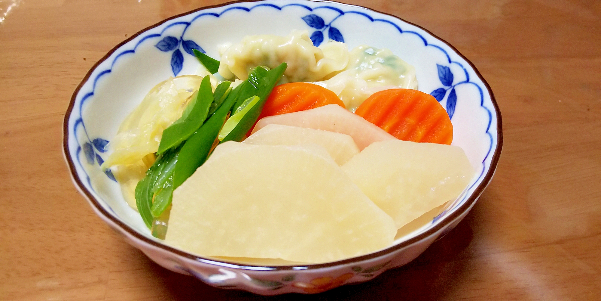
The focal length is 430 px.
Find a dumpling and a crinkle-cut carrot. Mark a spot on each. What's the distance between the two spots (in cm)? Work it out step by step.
Dumpling: at (281, 53), depth ≈ 19.7 cm
Crinkle-cut carrot: at (408, 115), depth ≈ 17.2 cm
Difference in the image plane ≈ 6.0 cm
Depth difference = 19.7 − 17.2 = 2.5 cm
Distance = √(difference in the image plane² + depth difference²) = √(6.0² + 2.5²) = 6.5 cm
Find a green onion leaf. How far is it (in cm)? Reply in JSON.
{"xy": [202, 142], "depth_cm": 15.2}
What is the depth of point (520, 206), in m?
0.17
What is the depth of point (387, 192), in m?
0.13
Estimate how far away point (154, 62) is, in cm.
20.2
